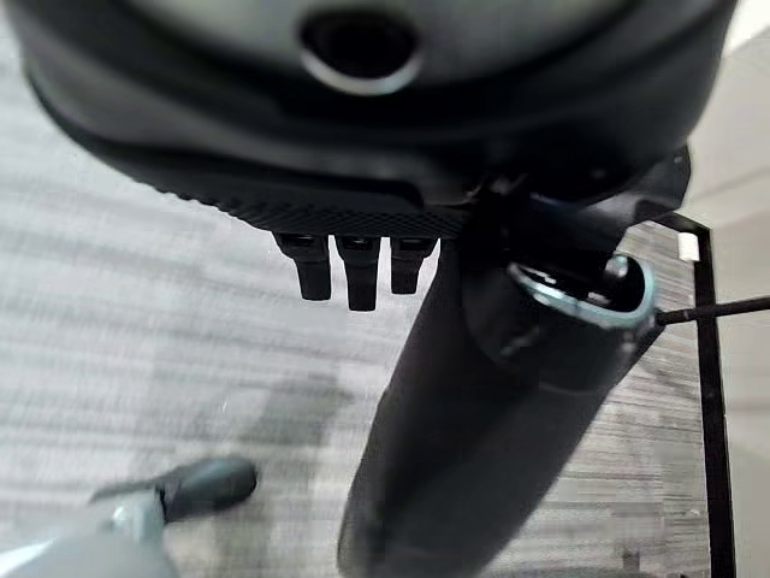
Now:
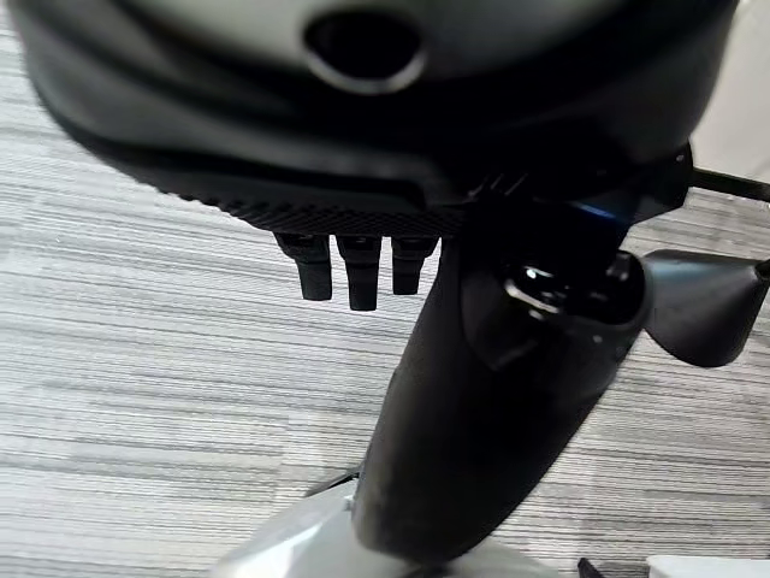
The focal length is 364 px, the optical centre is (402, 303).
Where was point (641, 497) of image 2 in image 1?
hidden
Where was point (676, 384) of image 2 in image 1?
hidden
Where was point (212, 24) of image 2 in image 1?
on the gripper
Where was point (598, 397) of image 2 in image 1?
on the gripper
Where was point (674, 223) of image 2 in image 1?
hidden
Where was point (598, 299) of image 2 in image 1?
on the gripper
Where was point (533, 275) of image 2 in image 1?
moved
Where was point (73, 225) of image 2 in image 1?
out of view
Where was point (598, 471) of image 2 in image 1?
hidden
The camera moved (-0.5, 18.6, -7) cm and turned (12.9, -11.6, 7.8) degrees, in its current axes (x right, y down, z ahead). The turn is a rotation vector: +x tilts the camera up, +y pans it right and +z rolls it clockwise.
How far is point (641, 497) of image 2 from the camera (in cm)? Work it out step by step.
Same point in image 1: hidden, so can't triangulate
Depth ≈ 58.9 cm
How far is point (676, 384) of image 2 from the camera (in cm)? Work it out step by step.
Same point in image 1: hidden, so can't triangulate
Depth ≈ 65.3 cm
